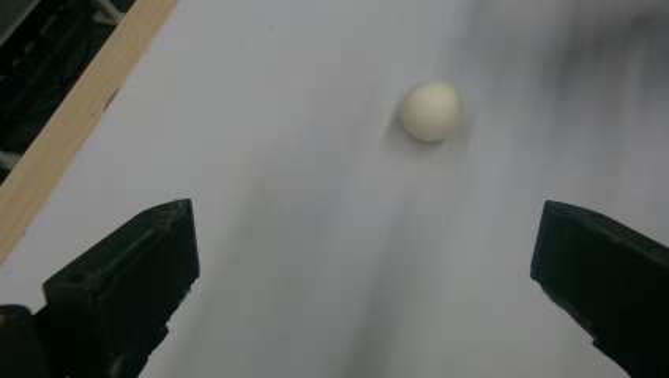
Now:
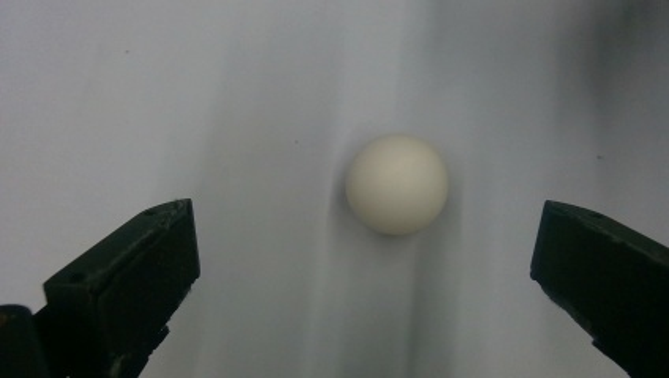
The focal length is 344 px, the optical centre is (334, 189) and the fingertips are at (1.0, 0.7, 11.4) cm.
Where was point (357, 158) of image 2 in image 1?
[406, 98]
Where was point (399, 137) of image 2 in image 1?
[434, 82]
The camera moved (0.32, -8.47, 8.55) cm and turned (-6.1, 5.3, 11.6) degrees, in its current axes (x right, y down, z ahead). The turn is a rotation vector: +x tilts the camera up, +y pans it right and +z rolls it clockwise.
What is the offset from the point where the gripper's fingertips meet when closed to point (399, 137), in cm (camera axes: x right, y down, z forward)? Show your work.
Same point in image 1: (434, 82)
Lens distortion: small
Corrected for the turn = (434, 82) rotated by (6.1, -5.3, -11.6) degrees = (376, 28)
Disparity in y = 28 - 137 = -109 px
Pixels from centre = 28 - 189 = -161 px
Depth = (focal length · move down - pixels from centre · move ahead) / disparity = (344 · (-8.47) - (-161) · 8.55) / (-109) = (-2913.68 - (-1376.55)) / (-109) = -1537.13 / (-109) = 14.1 cm
Right of the camera = (x - centre x) · depth / focal length = (399 - 334) · 14.1 / 344 = 2.7 cm
Down from the camera = (y - centre y) · depth / focal length = (137 - 189) · 14.1 / 344 = -2.1 cm
Offset = (right, down, depth) - fingertips = (2.7, -2.1, 14.1) - (1.0, 0.7, 11.4) = (1.7, -2.8, 2.7) cm
Is that point where the fingertips would close? no
